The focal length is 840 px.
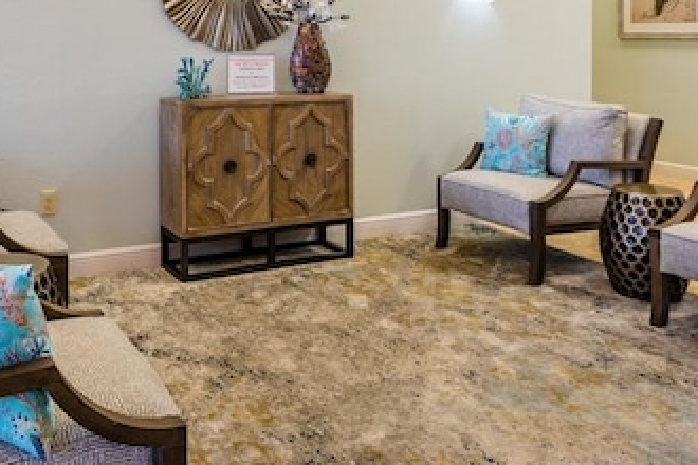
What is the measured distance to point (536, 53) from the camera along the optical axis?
5.67 metres

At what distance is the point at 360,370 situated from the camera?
326 cm

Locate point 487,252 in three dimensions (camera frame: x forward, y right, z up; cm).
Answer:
(492, 81, -11)

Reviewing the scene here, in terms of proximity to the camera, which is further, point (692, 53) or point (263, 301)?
point (692, 53)

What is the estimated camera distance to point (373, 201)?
5260mm

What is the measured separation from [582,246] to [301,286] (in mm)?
1839

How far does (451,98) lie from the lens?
5.40 meters

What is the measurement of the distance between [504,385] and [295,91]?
2259 mm

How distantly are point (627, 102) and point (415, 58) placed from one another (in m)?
3.01

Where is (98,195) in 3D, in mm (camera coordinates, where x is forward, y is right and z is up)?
(4440, -1331, 200)

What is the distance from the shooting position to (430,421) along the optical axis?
2851 mm

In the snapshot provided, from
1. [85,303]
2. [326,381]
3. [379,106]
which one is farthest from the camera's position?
[379,106]

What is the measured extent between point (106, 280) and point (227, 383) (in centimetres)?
153

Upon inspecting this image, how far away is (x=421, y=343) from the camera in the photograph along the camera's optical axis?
11.6 ft

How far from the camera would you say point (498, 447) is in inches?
106

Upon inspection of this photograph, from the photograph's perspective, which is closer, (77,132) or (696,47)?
(77,132)

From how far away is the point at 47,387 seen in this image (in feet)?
5.37

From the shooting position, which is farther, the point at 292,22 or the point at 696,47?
the point at 696,47

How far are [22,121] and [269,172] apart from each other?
127 centimetres

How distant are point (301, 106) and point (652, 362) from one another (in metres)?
2.19

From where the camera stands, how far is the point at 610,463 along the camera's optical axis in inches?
102

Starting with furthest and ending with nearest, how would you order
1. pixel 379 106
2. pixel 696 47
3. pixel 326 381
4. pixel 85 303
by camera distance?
1. pixel 696 47
2. pixel 379 106
3. pixel 85 303
4. pixel 326 381

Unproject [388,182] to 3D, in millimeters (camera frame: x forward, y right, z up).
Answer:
(5288, 247, 318)
